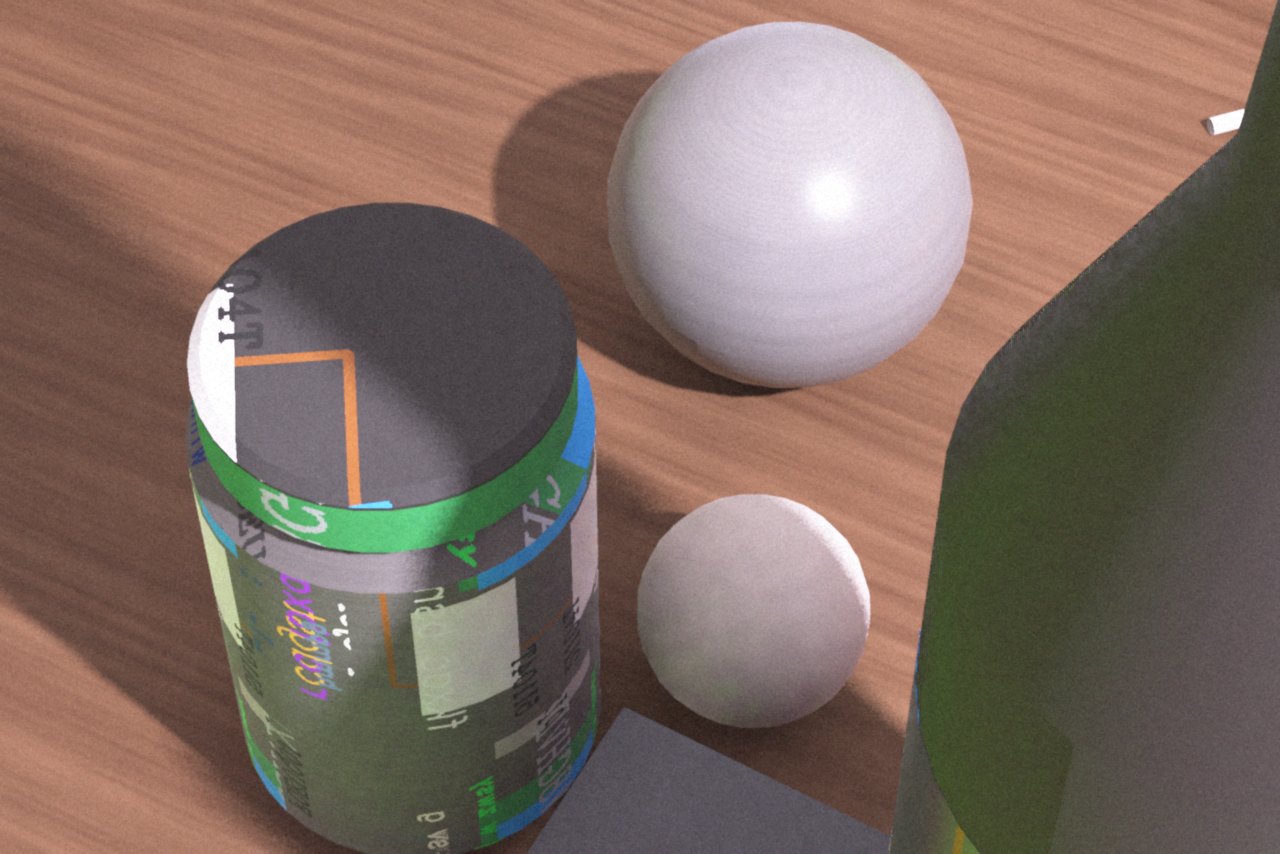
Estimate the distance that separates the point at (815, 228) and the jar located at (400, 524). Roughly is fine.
121 millimeters
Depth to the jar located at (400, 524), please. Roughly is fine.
418 millimeters
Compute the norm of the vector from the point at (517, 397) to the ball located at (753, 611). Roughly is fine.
79 millimeters
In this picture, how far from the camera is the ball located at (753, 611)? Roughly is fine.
485 millimeters
